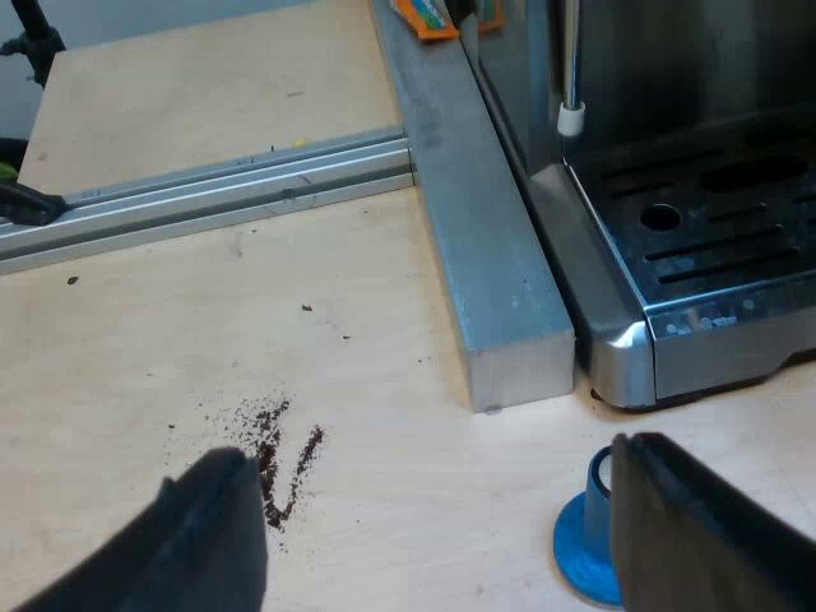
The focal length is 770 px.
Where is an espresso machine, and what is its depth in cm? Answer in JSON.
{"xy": [690, 230], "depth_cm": 37.5}
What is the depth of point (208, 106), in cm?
61.1
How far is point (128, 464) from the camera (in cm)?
39.5
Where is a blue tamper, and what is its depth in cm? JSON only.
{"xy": [590, 542], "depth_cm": 30.5}
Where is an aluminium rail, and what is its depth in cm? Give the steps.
Pixel: (218, 193)
Opposite edges: (195, 168), (208, 228)
Size in pixels = √((208 - 195)² + (228 - 168)²) = 61 px
Real size ≈ 4.0 cm
Depth = focal length · real size / size in pixels = 770 · 4.0 / 61 = 50.5 cm
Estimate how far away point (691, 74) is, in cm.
40.2
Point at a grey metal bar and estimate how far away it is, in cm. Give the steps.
Pixel: (491, 242)
Opposite edges: (425, 208), (516, 185)
Size in pixels = √((516 - 425)² + (208 - 185)²) = 94 px
Real size ≈ 5.1 cm
Depth = focal length · real size / size in pixels = 770 · 5.1 / 94 = 41.8 cm
